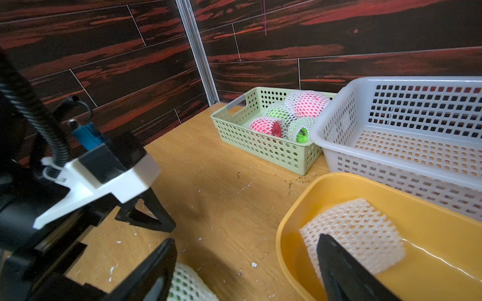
- In a horizontally flipped, selfie-style version of this photo, is the yellow tray @ <439, 270> on the left or right?
= left
- Suppose you stand behind the camera facing the same way. Which shoulder, right or left, is the yellow tray @ <439, 270> closer to?
= right
